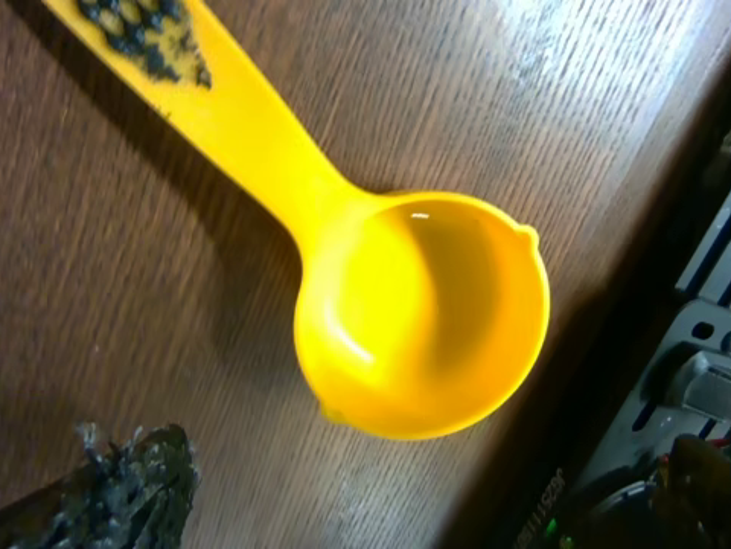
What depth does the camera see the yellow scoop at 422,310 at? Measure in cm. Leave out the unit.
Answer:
15.0
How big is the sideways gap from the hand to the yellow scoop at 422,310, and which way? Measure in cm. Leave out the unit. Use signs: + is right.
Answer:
-0.3
